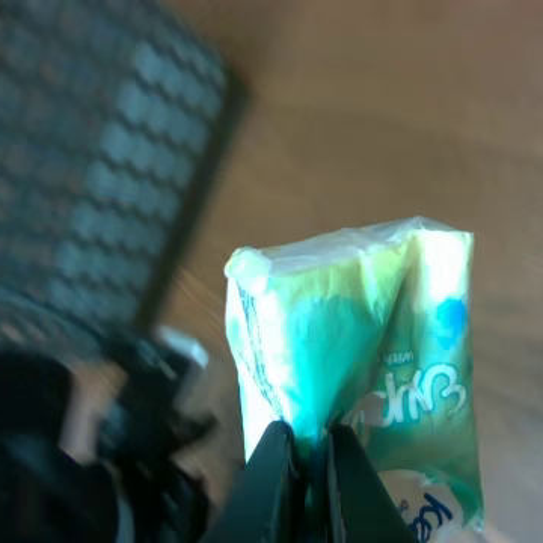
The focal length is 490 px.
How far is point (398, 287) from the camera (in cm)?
9.4
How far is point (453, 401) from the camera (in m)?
0.098
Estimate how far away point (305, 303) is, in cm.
8.6
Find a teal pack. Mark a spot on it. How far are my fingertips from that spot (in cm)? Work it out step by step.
Where the fingertips would meet: at (323, 449), depth: about 9.5 cm
Teal pack: at (347, 311), depth: about 8.8 cm
Forward = object depth - fingertip depth = 8.8 - 9.5 = -0.7 cm
Right of the fingertips: about 0.4 cm
Down from the fingertips: about -2.7 cm
Total distance = sqrt(forward^2 + right^2 + down^2) = sqrt((-0.7)^2 + 0.4^2 + (-2.7)^2) = 2.8 cm
